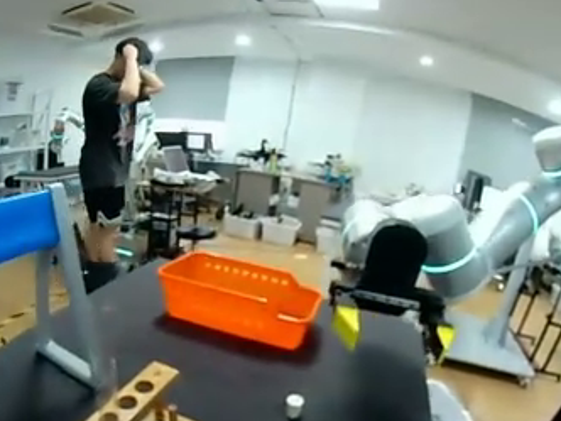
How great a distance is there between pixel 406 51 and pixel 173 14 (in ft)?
9.075

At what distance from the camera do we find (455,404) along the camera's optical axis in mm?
1149

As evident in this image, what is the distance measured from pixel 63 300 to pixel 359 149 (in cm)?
431.7

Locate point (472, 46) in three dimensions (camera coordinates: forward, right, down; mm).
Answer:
(3166, 1944, -1889)

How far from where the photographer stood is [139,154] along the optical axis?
316.6 centimetres

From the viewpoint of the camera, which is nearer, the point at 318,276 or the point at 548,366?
the point at 548,366

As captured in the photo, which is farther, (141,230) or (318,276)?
(318,276)

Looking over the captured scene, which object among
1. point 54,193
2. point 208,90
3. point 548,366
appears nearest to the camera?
point 54,193

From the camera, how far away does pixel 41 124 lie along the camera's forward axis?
4.167 m

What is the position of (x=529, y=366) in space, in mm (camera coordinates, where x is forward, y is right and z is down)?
(1815, 1686, 927)

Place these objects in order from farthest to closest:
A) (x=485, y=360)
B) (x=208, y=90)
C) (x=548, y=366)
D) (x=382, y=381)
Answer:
1. (x=208, y=90)
2. (x=548, y=366)
3. (x=485, y=360)
4. (x=382, y=381)

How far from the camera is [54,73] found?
4.189 metres

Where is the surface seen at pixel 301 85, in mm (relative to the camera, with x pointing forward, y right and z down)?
(5323, 304, -1956)

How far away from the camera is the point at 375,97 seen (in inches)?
198.30

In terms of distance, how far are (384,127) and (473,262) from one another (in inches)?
192.40

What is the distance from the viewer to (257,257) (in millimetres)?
3393

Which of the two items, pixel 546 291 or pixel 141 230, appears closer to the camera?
pixel 141 230

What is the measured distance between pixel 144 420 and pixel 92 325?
0.142 metres

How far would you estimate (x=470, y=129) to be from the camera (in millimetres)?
4766

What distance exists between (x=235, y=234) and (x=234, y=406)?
361.8 centimetres

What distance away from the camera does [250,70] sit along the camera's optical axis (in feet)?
18.110

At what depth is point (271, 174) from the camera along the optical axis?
162.65 inches

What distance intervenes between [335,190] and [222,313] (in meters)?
3.585
